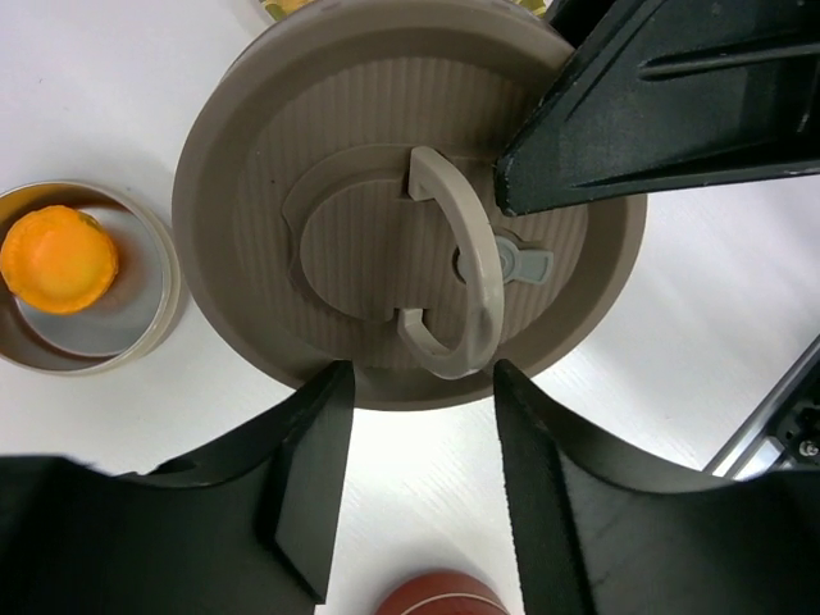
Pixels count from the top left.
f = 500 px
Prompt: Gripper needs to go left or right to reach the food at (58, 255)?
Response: Left, as far as I can tell.

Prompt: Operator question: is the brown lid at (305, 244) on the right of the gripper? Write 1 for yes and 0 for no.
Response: 0

